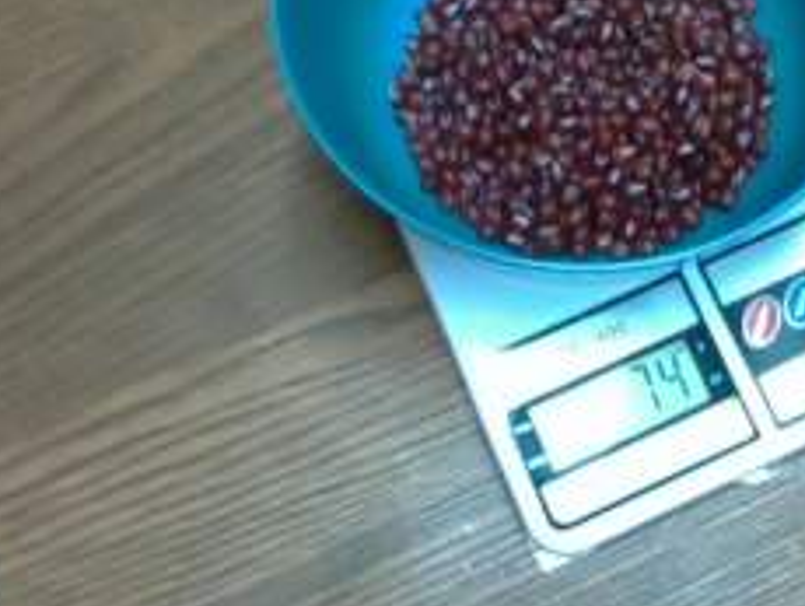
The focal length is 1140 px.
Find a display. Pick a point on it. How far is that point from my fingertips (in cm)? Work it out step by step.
Where the fingertips would meet: at (524, 553), depth ≈ 9.5 cm
Display: at (645, 390), depth ≈ 34.3 cm
Ahead = object depth − fingertip depth = 34.3 − 9.5 = 24.8 cm
Right of the fingertips ≈ 3.4 cm
Down from the fingertips ≈ 3.8 cm
Straight-line distance = √(ahead² + right² + down²) = √(24.8² + 3.4² + 3.8²) = 25.3 cm
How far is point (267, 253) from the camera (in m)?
0.38
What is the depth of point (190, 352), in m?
0.37
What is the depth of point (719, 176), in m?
0.34
